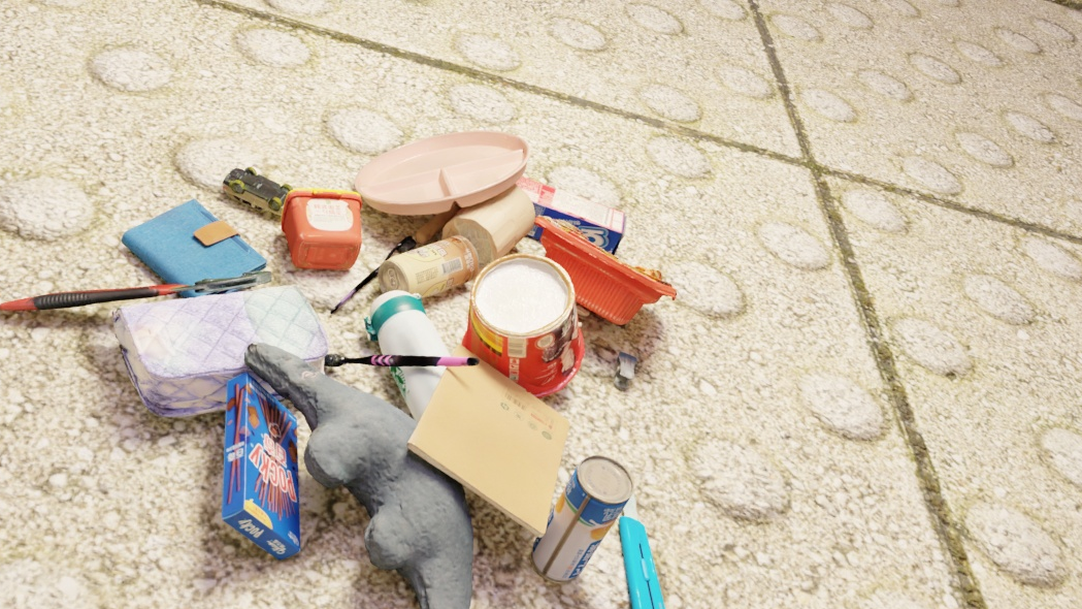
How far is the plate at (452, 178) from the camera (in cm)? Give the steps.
Endpoints: (354, 187), (528, 149)
Real size ≈ 23.0 cm
Size in pixels = √((528 - 354)² + (187 - 149)²) = 178 px
Focal length ≈ 950 px
Depth = focal length · real size / size in pixels = 950 · 23.0 / 178 = 122.8 cm
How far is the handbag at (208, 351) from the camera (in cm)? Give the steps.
Endpoints: (125, 365), (327, 339)
Real size ≈ 20.4 cm
Size in pixels = √((327 - 125)² + (365 - 339)²) = 204 px
Depth = focal length · real size / size in pixels = 950 · 20.4 / 204 = 95.0 cm
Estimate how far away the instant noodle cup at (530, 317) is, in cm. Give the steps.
Endpoints: (535, 255), (535, 396)
Real size ≈ 15.3 cm
Size in pixels = 396 - 255 = 141 px
Depth = focal length · real size / size in pixels = 950 · 15.3 / 141 = 103.1 cm
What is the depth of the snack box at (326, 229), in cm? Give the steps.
Endpoints: (321, 188), (321, 270)
Real size ≈ 9.6 cm
Size in pixels = 270 - 188 = 82 px
Depth = focal length · real size / size in pixels = 950 · 9.6 / 82 = 111.2 cm
